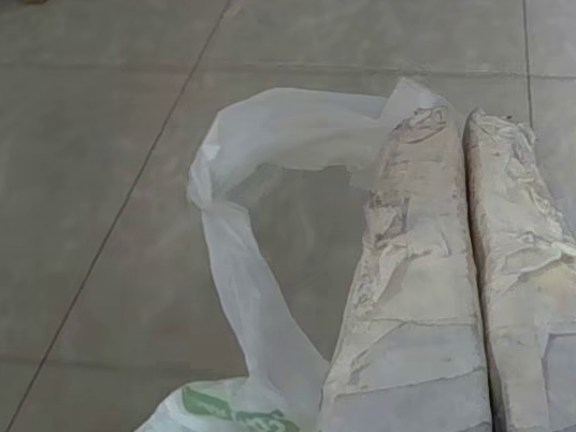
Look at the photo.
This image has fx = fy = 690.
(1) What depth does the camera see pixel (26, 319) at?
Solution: The estimated depth of pixel (26, 319) from the camera is 97.0 cm.
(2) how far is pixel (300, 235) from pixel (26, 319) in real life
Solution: A straight line from pixel (26, 319) to pixel (300, 235) would be 36.7 cm long.
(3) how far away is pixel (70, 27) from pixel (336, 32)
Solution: The estimated distance from pixel (70, 27) to pixel (336, 32) is 54.6 cm.
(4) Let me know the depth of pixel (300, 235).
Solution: The image puts pixel (300, 235) at a depth of 99.3 cm.
